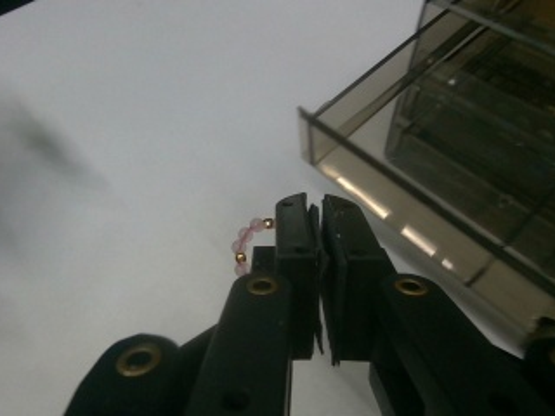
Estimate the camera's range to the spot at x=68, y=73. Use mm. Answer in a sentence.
From the viewpoint of this photo, the spot at x=68, y=73 is 306 millimeters away.
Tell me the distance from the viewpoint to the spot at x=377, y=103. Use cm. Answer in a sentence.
The z-distance from the camera to the spot at x=377, y=103 is 16.0 centimeters.
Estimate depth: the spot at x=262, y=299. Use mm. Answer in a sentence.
The distance from the camera to the spot at x=262, y=299 is 68 millimeters.
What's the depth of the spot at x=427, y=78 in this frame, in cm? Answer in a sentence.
Relative to the camera, the spot at x=427, y=78 sits at a depth of 18.0 centimeters.
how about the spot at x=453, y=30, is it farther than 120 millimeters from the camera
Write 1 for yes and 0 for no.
1
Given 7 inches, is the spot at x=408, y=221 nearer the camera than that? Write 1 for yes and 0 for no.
1
